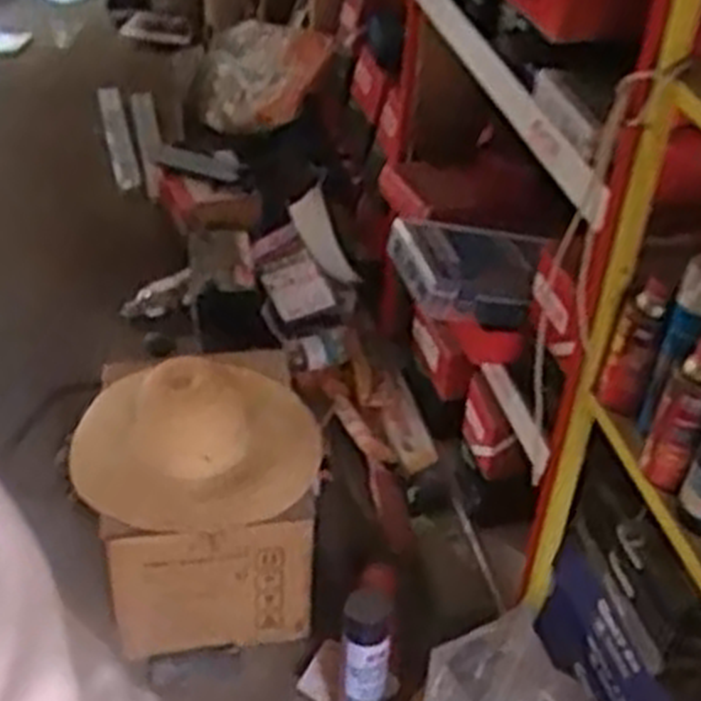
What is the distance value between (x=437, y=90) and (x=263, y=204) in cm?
69.4

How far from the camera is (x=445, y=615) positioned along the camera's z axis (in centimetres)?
170.7

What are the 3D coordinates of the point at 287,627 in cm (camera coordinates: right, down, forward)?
(-9.7, 42.5, 166.5)

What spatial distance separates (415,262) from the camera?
152.3 centimetres

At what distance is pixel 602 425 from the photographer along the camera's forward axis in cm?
128.4

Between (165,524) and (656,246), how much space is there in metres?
0.764

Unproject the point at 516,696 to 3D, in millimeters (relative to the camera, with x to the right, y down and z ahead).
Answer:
(210, 438, 1372)

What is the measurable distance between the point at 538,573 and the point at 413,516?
408 millimetres

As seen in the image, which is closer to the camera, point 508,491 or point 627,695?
point 627,695

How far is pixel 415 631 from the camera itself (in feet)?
5.673

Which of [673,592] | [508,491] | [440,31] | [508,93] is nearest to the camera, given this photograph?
[673,592]

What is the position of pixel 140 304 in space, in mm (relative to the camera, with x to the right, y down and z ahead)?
(-441, -97, 2306)

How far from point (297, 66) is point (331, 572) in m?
1.233

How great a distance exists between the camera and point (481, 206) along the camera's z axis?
176.3 centimetres

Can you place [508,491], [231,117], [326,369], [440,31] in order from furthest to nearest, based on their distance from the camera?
[231,117], [326,369], [508,491], [440,31]

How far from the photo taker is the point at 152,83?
284.2 centimetres

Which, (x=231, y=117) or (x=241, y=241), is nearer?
(x=241, y=241)

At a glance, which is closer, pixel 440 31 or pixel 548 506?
pixel 548 506

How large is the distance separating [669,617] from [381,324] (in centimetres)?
103.2

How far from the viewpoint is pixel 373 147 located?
2168 millimetres

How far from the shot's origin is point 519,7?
1388mm

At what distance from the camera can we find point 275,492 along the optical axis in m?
1.586

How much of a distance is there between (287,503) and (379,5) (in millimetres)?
1006
